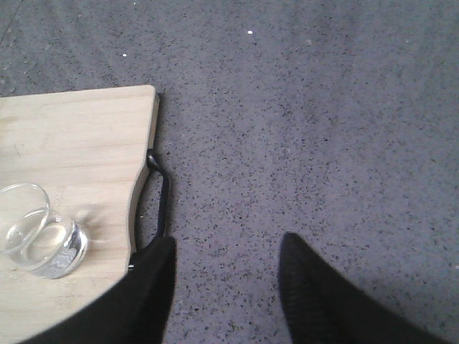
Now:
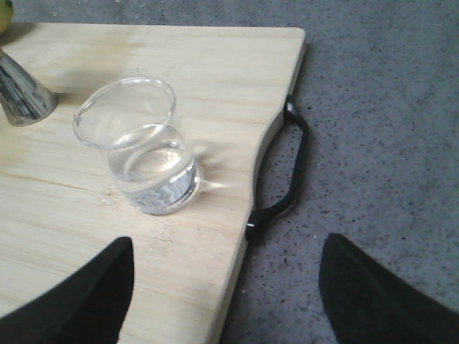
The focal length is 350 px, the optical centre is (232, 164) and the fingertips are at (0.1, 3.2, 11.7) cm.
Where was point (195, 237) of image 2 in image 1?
[91, 288]
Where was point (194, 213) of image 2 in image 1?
[87, 269]
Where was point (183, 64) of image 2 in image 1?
[56, 133]
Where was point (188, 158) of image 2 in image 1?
[71, 229]
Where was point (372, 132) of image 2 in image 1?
[214, 167]
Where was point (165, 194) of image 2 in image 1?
[60, 263]
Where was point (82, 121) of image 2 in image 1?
out of view
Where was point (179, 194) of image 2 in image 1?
[72, 257]
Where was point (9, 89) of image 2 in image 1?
out of view
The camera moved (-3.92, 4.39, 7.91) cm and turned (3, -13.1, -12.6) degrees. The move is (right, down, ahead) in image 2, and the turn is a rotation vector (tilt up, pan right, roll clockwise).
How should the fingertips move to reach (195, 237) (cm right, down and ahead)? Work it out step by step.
Same point in image 1: (91, 288)
Lens distortion: small
With the camera's turn undone = (91, 288) rotated by (-3, 13.1, 12.6) degrees = (152, 276)
Parallax in x = 152 - 195 = -43 px
Pixels from centre = 152 - 232 = -80 px
Depth = (focal length * move right - pixels from centre * move ahead) / parallax = (350 * (-3.92) - (-80) * 7.91) / (-43) = (-1372 - (-632.8)) / (-43) = -739.2 / (-43) = 17.2 cm
Right of the camera = (x - centre x) * depth / focal length = (195 - 232) * 17.2 / 350 = -1.8 cm
Down from the camera = (y - centre y) * depth / focal length = (237 - 164) * 17.2 / 350 = 3.6 cm
Offset = (right, down, depth) - fingertips = (-1.8, 3.6, 17.2) - (0.1, 3.2, 11.7) = (-1.9, 0.4, 5.5) cm
Between the fingers? no
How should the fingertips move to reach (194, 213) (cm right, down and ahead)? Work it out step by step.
Same point in image 1: (87, 269)
Lens distortion: small
With the camera's turn undone = (87, 269) rotated by (-3, 13.1, 12.6) degrees = (152, 257)
Parallax in y = 257 - 213 = 44 px
Pixels from centre = 257 - 164 = 93 px
Depth = (focal length * move down - pixels from centre * move ahead) / parallax = (350 * 4.39 - 93 * 7.91) / 44 = (1536.5 - 735.63) / 44 = 800.87 / 44 = 18.2 cm
Right of the camera = (x - centre x) * depth / focal length = (194 - 232) * 18.2 / 350 = -2.0 cm
Down from the camera = (y - centre y) * depth / focal length = (213 - 164) * 18.2 / 350 = 2.5 cm
Offset = (right, down, depth) - fingertips = (-2.0, 2.5, 18.2) - (0.1, 3.2, 11.7) = (-2.1, -0.7, 6.5) cm
Between the fingers? no
